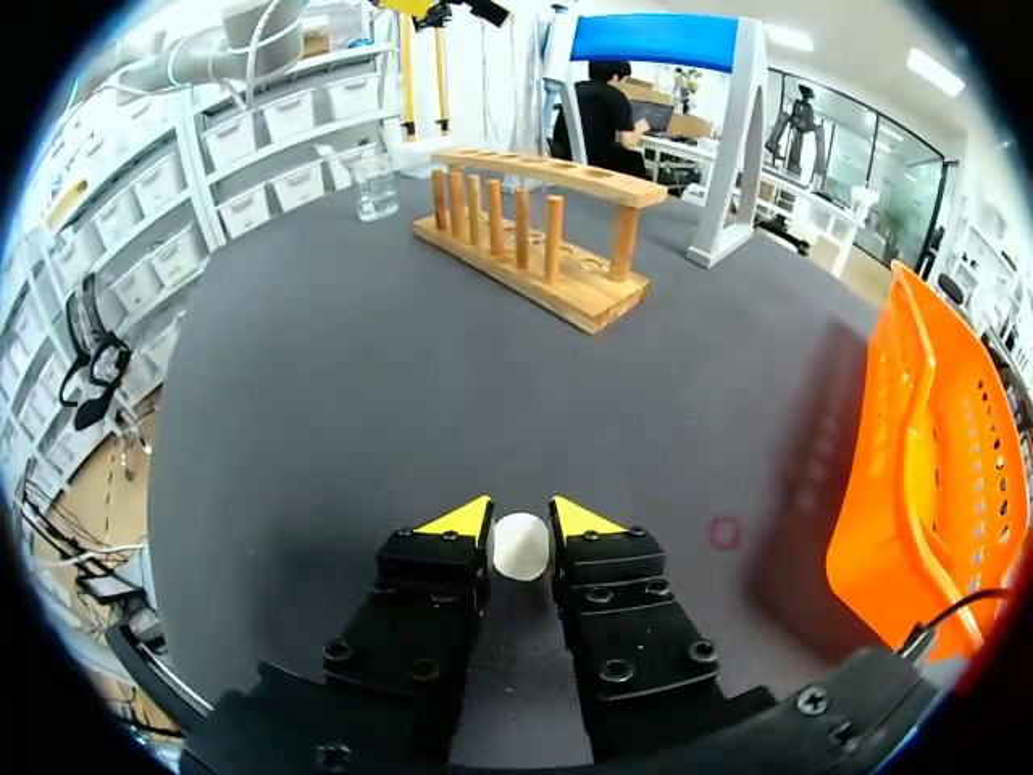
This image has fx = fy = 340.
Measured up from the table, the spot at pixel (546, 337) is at 0.00 meters.
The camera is 0.13 meters above the table.
